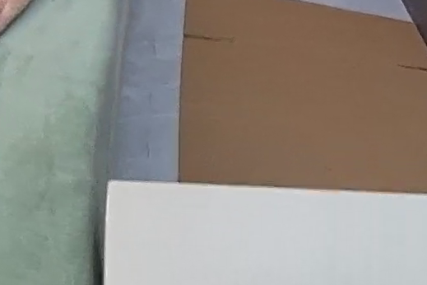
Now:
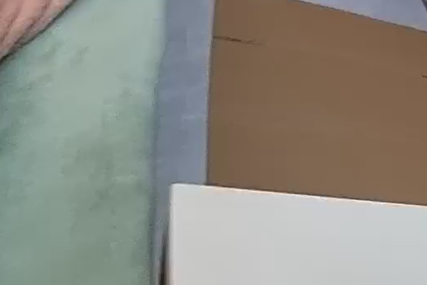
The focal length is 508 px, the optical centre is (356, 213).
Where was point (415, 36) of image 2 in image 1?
[388, 25]
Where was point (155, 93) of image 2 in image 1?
[99, 94]
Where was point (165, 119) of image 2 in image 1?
[137, 119]
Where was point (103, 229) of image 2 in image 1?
[43, 227]
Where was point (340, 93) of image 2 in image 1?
[312, 85]
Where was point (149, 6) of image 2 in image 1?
[97, 9]
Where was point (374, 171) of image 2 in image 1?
[347, 162]
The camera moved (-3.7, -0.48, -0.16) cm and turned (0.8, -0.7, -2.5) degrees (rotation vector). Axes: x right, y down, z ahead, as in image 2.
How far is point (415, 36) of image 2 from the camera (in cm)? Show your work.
In image 1: (388, 25)
Lens distortion: too large to triangulate
Depth ~ 138.8 cm
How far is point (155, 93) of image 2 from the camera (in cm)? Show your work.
In image 1: (99, 94)
Lens distortion: too large to triangulate
Depth ~ 33.9 cm
